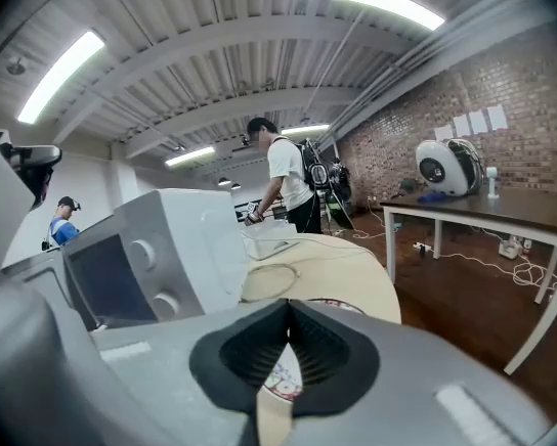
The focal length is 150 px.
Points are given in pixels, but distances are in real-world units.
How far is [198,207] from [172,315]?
16.6 centimetres

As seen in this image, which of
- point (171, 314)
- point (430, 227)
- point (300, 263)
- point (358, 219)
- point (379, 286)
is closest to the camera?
point (171, 314)

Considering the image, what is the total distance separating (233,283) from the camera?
30.7cm

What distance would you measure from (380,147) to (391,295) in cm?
374.2

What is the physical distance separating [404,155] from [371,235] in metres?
1.714

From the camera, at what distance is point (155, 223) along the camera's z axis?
16.0 centimetres

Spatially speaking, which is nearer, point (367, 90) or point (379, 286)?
point (379, 286)

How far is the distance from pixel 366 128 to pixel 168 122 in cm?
419.9

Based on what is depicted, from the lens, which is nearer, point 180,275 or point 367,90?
point 180,275

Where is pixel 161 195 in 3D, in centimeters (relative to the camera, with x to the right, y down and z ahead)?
(-13.5, -3.2, 15.7)

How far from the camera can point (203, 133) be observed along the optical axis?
333.5 centimetres

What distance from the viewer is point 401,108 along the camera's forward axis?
1.938 meters

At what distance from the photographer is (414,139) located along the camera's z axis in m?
1.948

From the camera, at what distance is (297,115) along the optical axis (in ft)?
11.478

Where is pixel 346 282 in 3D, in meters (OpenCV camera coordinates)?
(0.144, 0.128, 0.301)

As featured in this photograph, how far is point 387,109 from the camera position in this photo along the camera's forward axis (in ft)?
7.399

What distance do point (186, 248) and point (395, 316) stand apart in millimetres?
315

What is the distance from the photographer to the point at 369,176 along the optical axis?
3.469 m

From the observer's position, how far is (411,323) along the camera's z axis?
691mm

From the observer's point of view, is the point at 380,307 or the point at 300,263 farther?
the point at 300,263

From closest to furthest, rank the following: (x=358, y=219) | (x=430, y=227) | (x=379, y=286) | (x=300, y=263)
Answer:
(x=379, y=286) → (x=300, y=263) → (x=430, y=227) → (x=358, y=219)

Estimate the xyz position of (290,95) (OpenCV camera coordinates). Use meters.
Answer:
(0.188, -2.355, 2.409)

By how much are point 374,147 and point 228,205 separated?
3.868 metres
